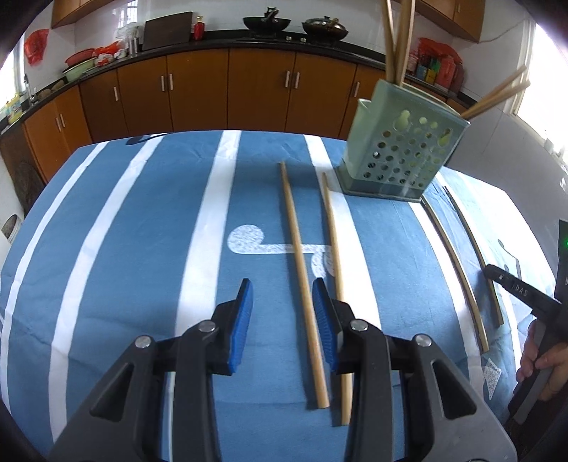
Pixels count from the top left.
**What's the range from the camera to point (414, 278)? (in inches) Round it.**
7

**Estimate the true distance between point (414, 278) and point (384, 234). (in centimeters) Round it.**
6

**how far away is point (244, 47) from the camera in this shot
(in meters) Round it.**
0.84

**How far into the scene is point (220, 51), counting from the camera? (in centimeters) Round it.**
84

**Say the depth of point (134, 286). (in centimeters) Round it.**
14

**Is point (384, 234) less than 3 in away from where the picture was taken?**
no

